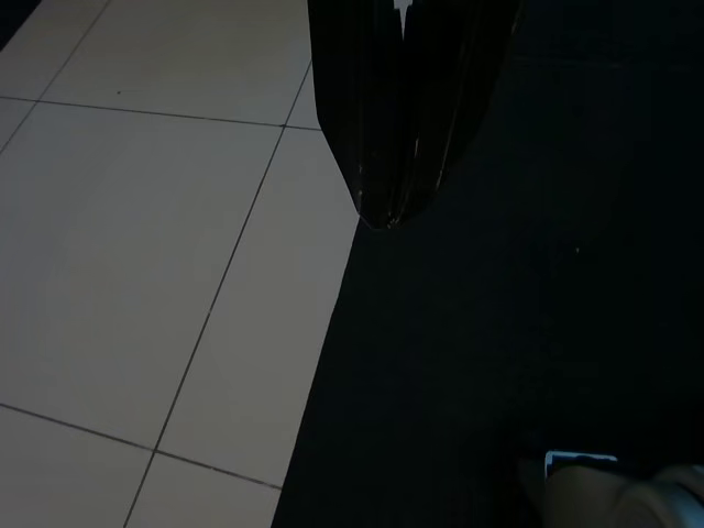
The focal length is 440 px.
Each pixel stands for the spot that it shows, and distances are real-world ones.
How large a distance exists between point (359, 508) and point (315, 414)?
123 millimetres

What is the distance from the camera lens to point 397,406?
1.831 ft

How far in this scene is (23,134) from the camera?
2.851 feet

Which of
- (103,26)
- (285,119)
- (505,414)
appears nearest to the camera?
(505,414)

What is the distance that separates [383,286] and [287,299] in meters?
0.142

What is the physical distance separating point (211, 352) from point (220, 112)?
0.473m

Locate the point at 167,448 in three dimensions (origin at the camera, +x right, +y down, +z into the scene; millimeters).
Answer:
(-245, 234, 574)

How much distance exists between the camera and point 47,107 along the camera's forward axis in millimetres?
888

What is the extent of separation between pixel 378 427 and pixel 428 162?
0.519 meters

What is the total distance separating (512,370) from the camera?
1.830ft

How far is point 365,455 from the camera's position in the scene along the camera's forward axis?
1.768ft

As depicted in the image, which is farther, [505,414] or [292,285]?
[292,285]

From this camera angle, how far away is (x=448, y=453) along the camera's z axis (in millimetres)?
527

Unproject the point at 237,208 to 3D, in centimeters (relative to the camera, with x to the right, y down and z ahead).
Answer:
(-19.5, -10.7, 73.8)

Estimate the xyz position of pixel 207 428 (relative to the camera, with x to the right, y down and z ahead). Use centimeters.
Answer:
(-19.3, 20.9, 57.8)

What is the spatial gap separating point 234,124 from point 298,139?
0.135 m

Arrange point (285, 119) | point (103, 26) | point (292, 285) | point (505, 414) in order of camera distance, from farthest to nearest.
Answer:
point (103, 26), point (285, 119), point (292, 285), point (505, 414)

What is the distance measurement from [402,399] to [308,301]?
19.2 centimetres

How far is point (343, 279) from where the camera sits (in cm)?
64.6

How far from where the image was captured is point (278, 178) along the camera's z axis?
75.2 centimetres

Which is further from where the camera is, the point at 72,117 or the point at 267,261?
the point at 72,117

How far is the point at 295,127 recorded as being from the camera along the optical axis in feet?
2.616

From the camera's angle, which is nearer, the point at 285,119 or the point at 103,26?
the point at 285,119
